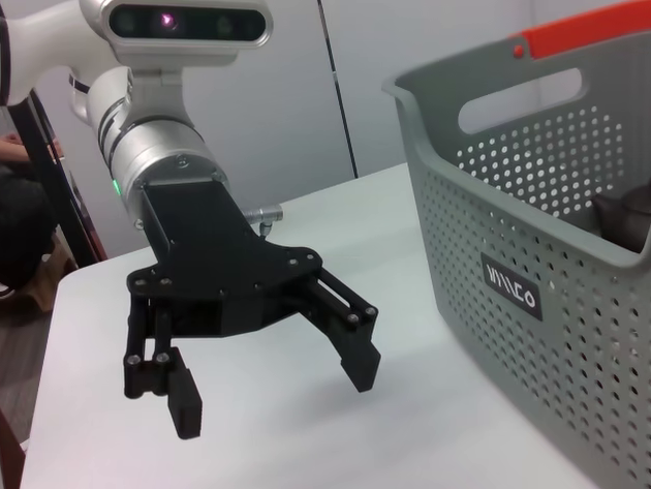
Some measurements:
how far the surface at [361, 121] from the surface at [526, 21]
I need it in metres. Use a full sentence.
The 3D distance between the surface at [361, 121] and the surface at [526, 21] comes to 0.276 metres.
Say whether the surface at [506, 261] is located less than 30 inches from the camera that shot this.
Yes.
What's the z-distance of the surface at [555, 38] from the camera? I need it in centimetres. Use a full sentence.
From where the picture was taken, the surface at [555, 38] is about 49.1 centimetres away.
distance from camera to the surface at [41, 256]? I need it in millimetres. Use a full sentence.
The surface at [41, 256] has a depth from the camera of 2507 millimetres.
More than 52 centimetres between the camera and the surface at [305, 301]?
No.
